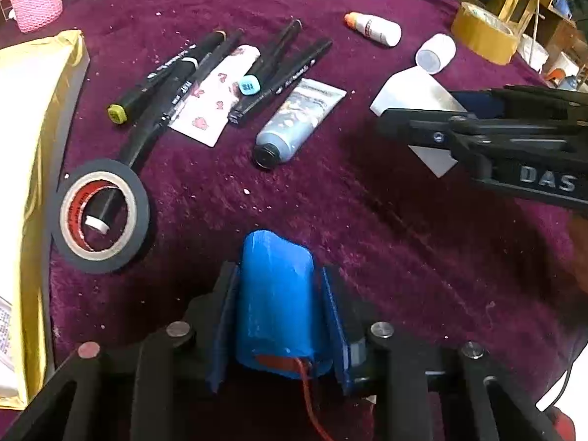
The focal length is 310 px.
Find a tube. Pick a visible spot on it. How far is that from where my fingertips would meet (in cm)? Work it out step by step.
Where the fingertips would meet: at (280, 269), depth ≈ 13.1 cm
Tube: at (312, 100), depth ≈ 21.3 cm
Forward = object depth - fingertip depth = 21.3 - 13.1 = 8.2 cm
Right of the fingertips ≈ 2.3 cm
Down from the fingertips ≈ -9.9 cm
Total distance = √(forward² + right² + down²) = √(8.2² + 2.3² + (-9.9)²) = 13.1 cm
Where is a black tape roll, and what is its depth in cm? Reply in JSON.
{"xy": [102, 174], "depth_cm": 14.3}
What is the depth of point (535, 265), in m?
0.17
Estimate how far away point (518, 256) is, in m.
0.17
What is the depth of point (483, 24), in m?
0.31
